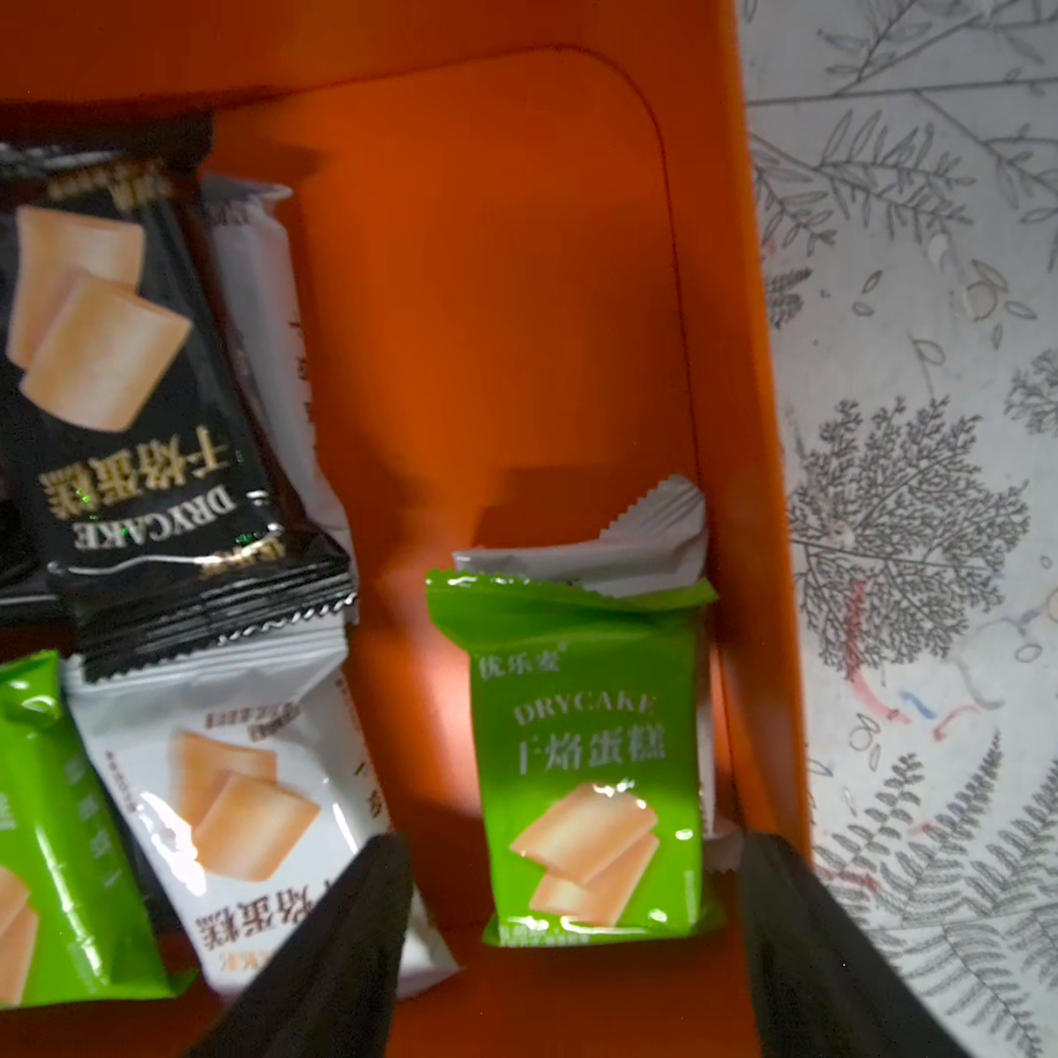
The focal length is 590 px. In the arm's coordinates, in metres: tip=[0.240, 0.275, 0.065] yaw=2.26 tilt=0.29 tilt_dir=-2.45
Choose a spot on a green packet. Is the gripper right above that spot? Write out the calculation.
Green packet: at (579, 659)
Going straight down, the gripper lands at: (578, 786)
Error right in the image ≈ 0.000 m
Error up in the image ≈ 0.025 m
Image right, in the arm's axes = (cos(yaw), sin(yaw)) = (cos(2.26), sin(2.26)) = (-0.636, 0.772)
Image up, in the arm's axes = (-sin(yaw), cos(yaw)) = (-0.772, -0.636)
Move = error right × image right + error up × image up = 0.000 × (-0.636, 0.772) + 0.025 × (-0.772, -0.636) = (-0.019, -0.016) m
Target = tip + move = (0.240, 0.275) + (-0.019, -0.016) = (0.221, 0.259) m
Length of the move = √((-0.019)² + (-0.016)²) = 0.025 m
Lined up (within 0.02 m)? 0.025 ≥ 0.02, so no
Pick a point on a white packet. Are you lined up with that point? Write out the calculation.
White packet: at (244, 707)
Going straight down, the gripper lands at: (578, 786)
Error right in the image ≈ -0.063 m
Error up in the image ≈ 0.017 m
Image right, in the arm's axes = (cos(yaw), sin(yaw)) = (cos(2.26), sin(2.26)) = (-0.636, 0.772)
Image up, in the arm's axes = (-sin(yaw), cos(yaw)) = (-0.772, -0.636)
Move = error right × image right + error up × image up = -0.063 × (-0.636, 0.772) + 0.017 × (-0.772, -0.636) = (0.027, -0.059) m
Target = tip + move = (0.240, 0.275) + (0.027, -0.059) = (0.267, 0.216) m
Length of the move = √(0.027² + (-0.059)²) = 0.065 m
Lined up (within 0.02 m)? 0.065 ≥ 0.02, so no
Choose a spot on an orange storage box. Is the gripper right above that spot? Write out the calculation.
Orange storage box: at (509, 152)
Going straight down, the gripper lands at: (578, 786)
Error right in the image ≈ -0.015 m
Error up in the image ≈ 0.116 m
Image right, in the arm's axes = (cos(yaw), sin(yaw)) = (cos(2.26), sin(2.26)) = (-0.636, 0.772)
Image up, in the arm's axes = (-sin(yaw), cos(yaw)) = (-0.772, -0.636)
Move = error right × image right + error up × image up = -0.015 × (-0.636, 0.772) + 0.116 × (-0.772, -0.636) = (-0.080, -0.085) m
Target = tip + move = (0.240, 0.275) + (-0.080, -0.085) = (0.160, 0.190) m
Length of the move = √((-0.080)² + (-0.085)²) = 0.117 m
Lined up (within 0.02 m)? 0.117 ≥ 0.02, so no
